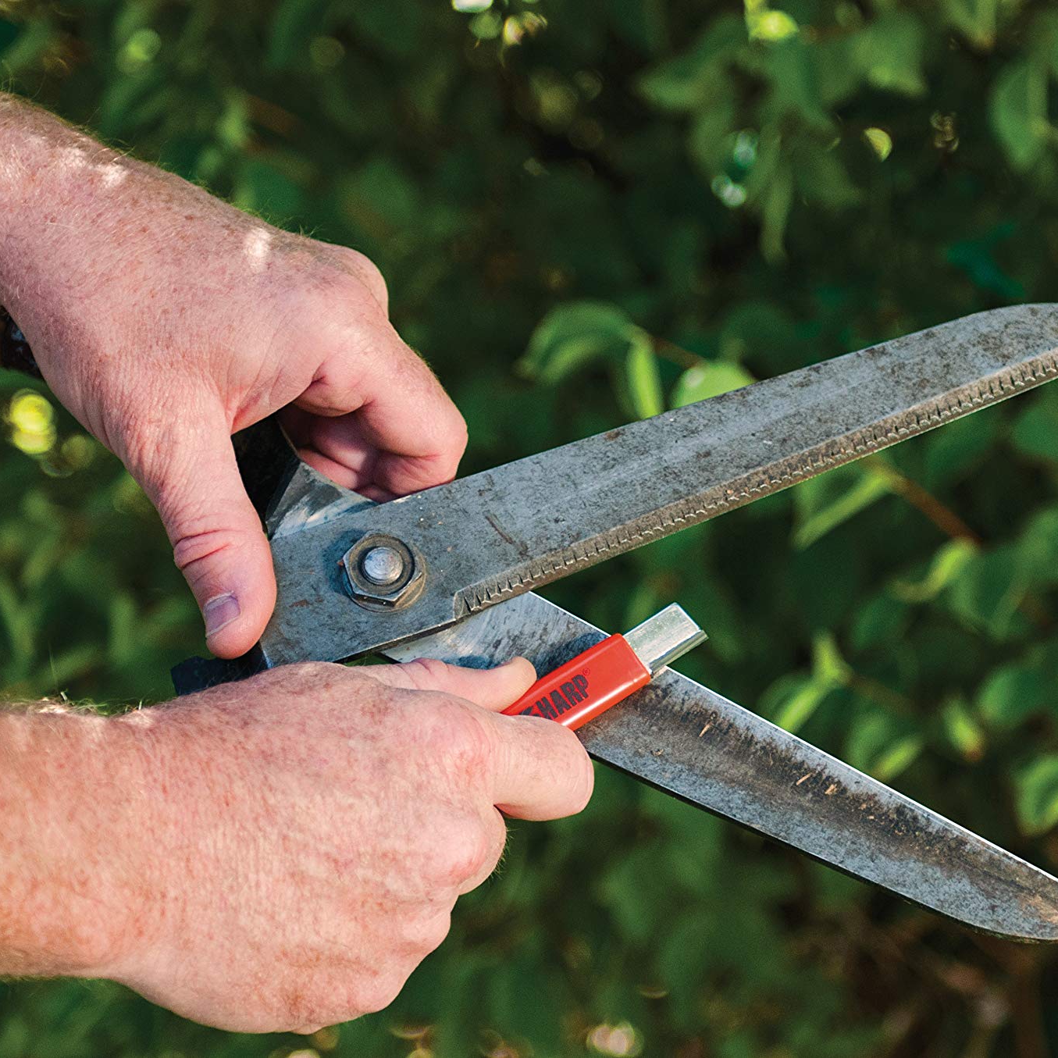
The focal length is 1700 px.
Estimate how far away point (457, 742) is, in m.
0.427
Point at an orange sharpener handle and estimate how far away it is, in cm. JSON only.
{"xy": [585, 685], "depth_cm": 46.0}
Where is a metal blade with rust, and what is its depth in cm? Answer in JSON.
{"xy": [659, 472], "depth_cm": 46.8}
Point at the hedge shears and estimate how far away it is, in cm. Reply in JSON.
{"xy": [631, 504], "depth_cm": 46.5}
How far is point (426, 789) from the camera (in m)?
0.424
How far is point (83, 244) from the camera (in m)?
0.479
